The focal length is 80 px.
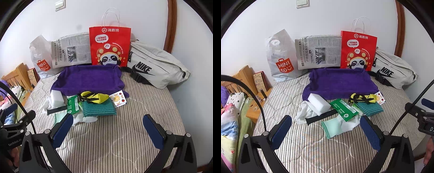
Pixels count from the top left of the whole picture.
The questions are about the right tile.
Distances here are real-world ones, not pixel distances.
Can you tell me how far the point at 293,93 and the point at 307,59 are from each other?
0.216 meters

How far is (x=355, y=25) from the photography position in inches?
14.73

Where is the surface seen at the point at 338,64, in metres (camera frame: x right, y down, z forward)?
(0.080, -0.179, 0.498)

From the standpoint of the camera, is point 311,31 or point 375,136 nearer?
point 375,136

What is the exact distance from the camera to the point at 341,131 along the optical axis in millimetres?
251

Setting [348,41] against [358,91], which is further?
[348,41]

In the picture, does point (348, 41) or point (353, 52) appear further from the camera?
point (353, 52)

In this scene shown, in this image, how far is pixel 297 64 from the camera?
41.1cm

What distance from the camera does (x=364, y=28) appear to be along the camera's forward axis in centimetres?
38.1

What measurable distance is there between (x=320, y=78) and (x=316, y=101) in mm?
220

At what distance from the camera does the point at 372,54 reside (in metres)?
0.430

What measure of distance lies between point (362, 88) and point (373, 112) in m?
0.189

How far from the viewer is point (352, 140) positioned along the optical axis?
22.7 cm

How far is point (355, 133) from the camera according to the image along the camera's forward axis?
24.5cm

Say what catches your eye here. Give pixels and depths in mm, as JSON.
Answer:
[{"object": "striped bed", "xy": [314, 148], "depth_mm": 212}, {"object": "purple towel", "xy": [339, 83], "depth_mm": 438}, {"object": "black strap", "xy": [320, 117], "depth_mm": 300}, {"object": "white sponge block", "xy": [318, 102], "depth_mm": 291}, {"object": "green packet", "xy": [344, 109], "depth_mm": 296}, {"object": "crumpled white cloth", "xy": [304, 113], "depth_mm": 297}]

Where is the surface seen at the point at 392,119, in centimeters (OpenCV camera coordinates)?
(30.4, 12.1, 26.4)

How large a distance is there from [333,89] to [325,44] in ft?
0.878

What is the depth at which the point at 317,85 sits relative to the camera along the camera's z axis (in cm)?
43.0
